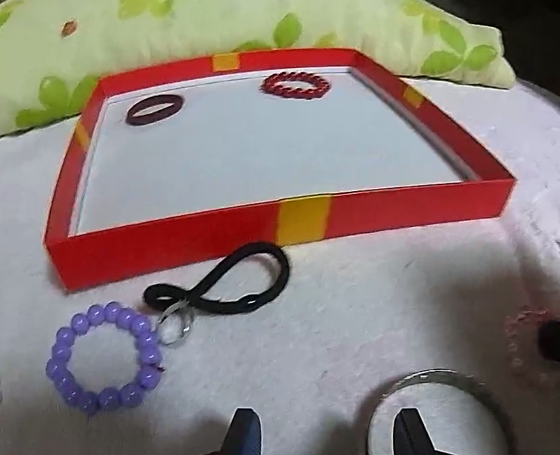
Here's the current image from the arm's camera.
Input: Report the depth value at the spot at 256,9. In cm, please.
Output: 39.1cm.
Input: depth from camera for the green floral pillow at 188,8
In cm, please.
Output: 37.9cm.
Input: So which is further, the spot at 74,366 or the red tray at 391,206?
Output: The red tray at 391,206.
Input: Between the spot at 551,141 and the red tray at 391,206, how far is it, in cm?
Output: 29.6cm.
Input: is the spot at 239,385 closer than 40cm to the camera
Output: Yes.
Input: Need depth of the spot at 551,141 from the camera. In cm, please.
Output: 37.5cm.
Input: Who's farther from the camera here, the spot at 283,402 or the spot at 441,283?
Output: The spot at 441,283.
Input: Calculate the distance from the spot at 526,230 to the spot at 74,366. In cm, please.
Output: 27.1cm.
